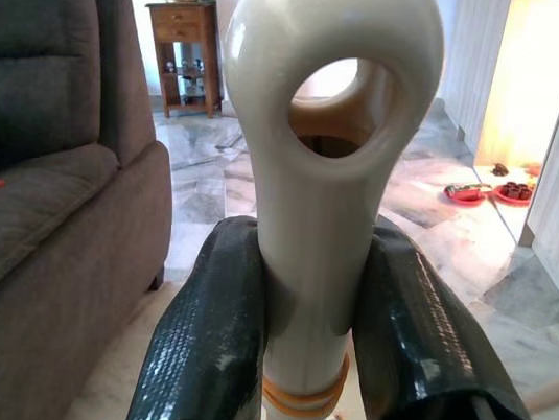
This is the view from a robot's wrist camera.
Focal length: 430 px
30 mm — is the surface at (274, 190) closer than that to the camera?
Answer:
no
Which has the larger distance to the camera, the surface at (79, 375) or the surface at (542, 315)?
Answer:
the surface at (542, 315)
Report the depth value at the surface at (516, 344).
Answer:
1089 mm
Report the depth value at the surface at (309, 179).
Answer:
63 mm
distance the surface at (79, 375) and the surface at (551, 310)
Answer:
1197 mm
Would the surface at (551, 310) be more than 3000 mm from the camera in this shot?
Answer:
no
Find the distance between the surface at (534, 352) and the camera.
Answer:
1064 mm
